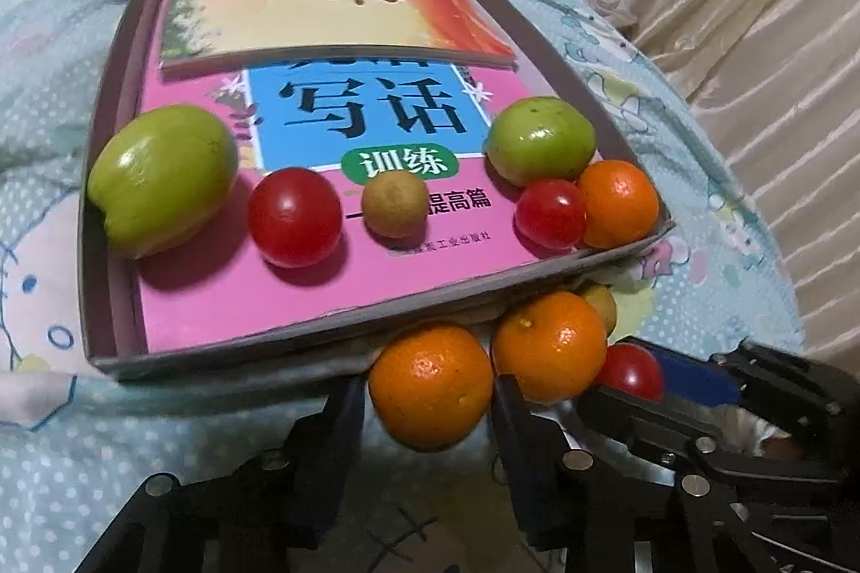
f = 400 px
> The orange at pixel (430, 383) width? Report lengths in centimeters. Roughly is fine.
4cm
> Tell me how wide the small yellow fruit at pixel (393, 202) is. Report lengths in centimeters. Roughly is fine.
2cm
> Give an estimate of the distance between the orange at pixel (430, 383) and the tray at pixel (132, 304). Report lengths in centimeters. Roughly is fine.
9cm
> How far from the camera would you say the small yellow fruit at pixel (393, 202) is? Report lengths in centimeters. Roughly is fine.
12cm
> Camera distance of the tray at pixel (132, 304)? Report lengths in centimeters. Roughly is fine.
9cm
